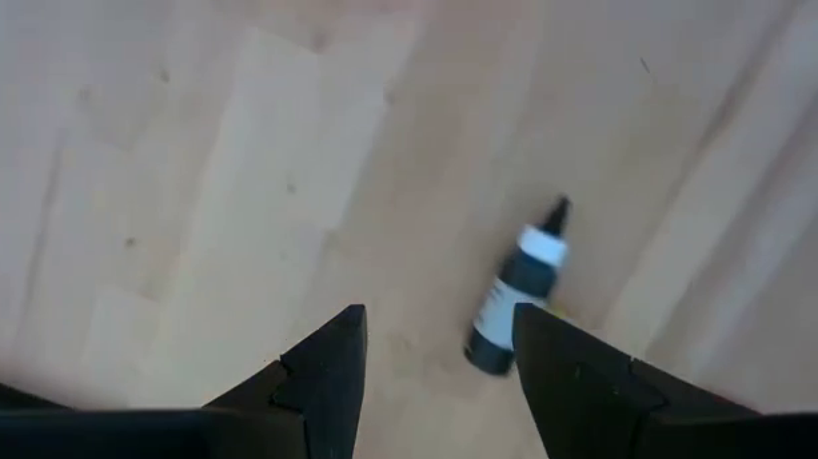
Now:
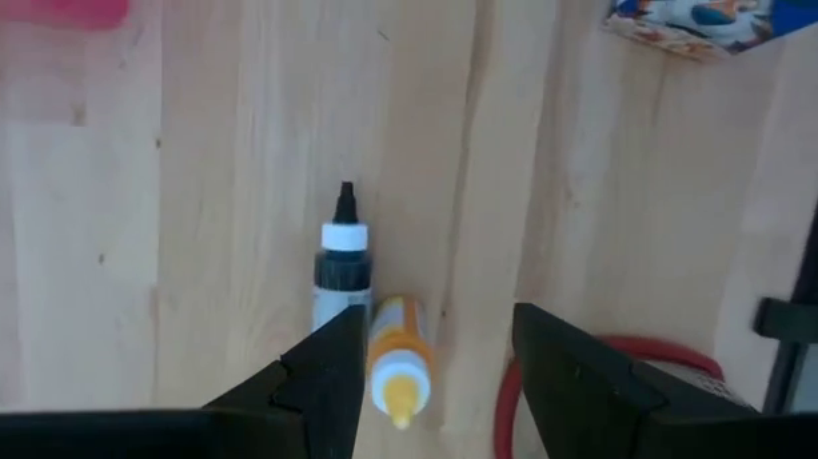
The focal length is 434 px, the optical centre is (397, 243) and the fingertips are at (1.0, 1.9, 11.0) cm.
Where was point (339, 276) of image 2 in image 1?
[527, 279]
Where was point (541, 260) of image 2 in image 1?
[695, 309]
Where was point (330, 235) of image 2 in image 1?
[530, 239]
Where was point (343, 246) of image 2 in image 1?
[539, 253]
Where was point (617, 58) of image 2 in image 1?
out of view
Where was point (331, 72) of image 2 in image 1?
[583, 90]
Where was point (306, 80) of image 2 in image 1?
[556, 90]
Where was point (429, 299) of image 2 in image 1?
[579, 315]
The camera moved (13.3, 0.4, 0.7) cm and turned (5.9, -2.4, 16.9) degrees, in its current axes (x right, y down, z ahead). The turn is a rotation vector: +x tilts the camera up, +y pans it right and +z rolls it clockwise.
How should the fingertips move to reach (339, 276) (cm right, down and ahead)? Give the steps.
Same point in image 1: (527, 279)
Lens distortion: small
Without the rotation = (527, 279) rotated by (-5.9, 2.4, -16.9) degrees = (560, 281)
Parallax in x = 560 - 339 = 221 px
Pixels from centre = 560 - 397 = 163 px
Depth = (focal length · move right - pixels from centre · move ahead) / parallax = (434 · 13.3 - 163 · 0.7) / 221 = (5772.2 - 114.1) / 221 = 5658.1 / 221 = 25.6 cm
Right of the camera = (x - centre x) · depth / focal length = (339 - 397) · 25.6 / 434 = -3.4 cm
Down from the camera = (y - centre y) · depth / focal length = (276 - 243) · 25.6 / 434 = 1.9 cm
From the fingertips = (right, down, depth) - fingertips = (-3.4, 1.9, 25.6) - (1.0, 1.9, 11.0) = (-4.4, 0.0, 14.6) cm
Between the fingers? no
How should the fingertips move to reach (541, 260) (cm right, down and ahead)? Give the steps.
Same point in image 1: (695, 309)
Lens distortion: small
Without the rotation = (695, 309) rotated by (-5.9, 2.4, -16.9) degrees = (739, 261)
Parallax in x = 739 - 541 = 198 px
Pixels from centre = 739 - 397 = 342 px
Depth = (focal length · move right - pixels from centre · move ahead) / parallax = (434 · 13.3 - 342 · 0.7) / 198 = (5772.2 - 239.4) / 198 = 5532.8 / 198 = 27.9 cm
Right of the camera = (x - centre x) · depth / focal length = (541 - 397) · 27.9 / 434 = 9.3 cm
Down from the camera = (y - centre y) · depth / focal length = (260 - 243) · 27.9 / 434 = 1.1 cm
From the fingertips = (right, down, depth) - fingertips = (9.3, 1.1, 27.9) - (1.0, 1.9, 11.0) = (8.3, -0.8, 16.9) cm
Between the fingers? no
